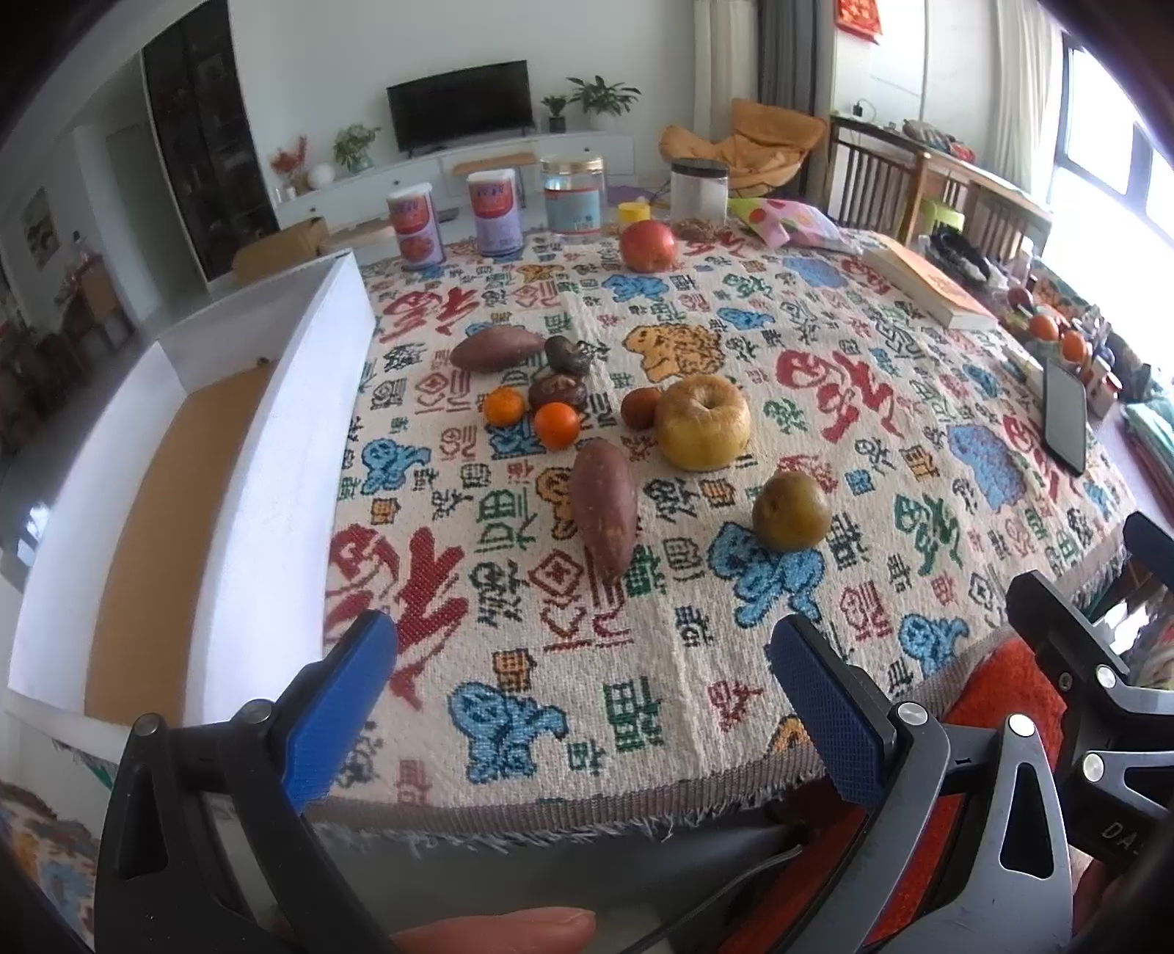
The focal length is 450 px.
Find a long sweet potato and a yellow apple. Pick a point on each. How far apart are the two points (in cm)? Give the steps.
Long sweet potato: at (601, 475), depth ≈ 25.9 cm
Yellow apple: at (703, 415), depth ≈ 26.8 cm
Gap across the image ≈ 7.3 cm
Depth gap = 26.8 − 25.9 = 0.9 cm
Distance = √(gap across the image² + depth gap²) = √(7.3² + 0.9²) = 7.4 cm
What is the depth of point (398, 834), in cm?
17.6
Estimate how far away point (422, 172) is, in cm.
217.8
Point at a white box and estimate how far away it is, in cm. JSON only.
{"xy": [307, 319], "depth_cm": 29.7}
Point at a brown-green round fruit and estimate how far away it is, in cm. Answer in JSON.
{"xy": [792, 514], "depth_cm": 23.4}
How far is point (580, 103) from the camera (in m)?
2.061
